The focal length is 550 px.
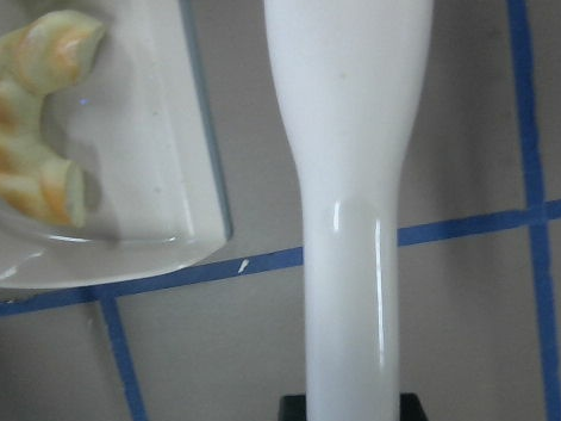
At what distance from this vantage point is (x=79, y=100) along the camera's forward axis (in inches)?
11.68

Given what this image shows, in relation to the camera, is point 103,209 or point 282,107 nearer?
point 282,107

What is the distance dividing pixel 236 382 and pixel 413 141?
16.9 centimetres

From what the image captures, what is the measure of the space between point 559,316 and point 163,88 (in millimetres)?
240

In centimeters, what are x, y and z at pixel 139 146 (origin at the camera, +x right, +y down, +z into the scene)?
(-7.4, -3.4, 29.7)

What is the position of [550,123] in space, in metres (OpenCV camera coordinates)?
(0.134, -0.043, 0.269)

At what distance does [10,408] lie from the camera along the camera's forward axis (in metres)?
0.342

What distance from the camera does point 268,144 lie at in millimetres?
289

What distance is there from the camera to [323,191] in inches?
5.22

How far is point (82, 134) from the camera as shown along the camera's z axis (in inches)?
11.81

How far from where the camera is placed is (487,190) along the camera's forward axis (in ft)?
0.916

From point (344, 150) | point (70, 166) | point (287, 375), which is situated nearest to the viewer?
point (344, 150)

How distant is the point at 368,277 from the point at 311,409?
1.43 inches

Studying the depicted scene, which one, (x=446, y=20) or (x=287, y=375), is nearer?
(x=446, y=20)

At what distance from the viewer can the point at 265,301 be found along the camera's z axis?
12.09 inches

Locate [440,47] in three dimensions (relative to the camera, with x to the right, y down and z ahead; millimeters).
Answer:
(78, -79, 268)

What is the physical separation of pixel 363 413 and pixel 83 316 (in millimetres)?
235

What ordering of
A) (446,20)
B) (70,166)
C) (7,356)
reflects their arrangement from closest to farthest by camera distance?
(446,20) < (70,166) < (7,356)

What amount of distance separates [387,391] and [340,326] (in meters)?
0.020

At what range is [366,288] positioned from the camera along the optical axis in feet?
0.429

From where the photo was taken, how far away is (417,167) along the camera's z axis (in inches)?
11.07

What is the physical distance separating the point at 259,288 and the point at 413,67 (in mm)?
198

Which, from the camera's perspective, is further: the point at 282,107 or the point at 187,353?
the point at 187,353
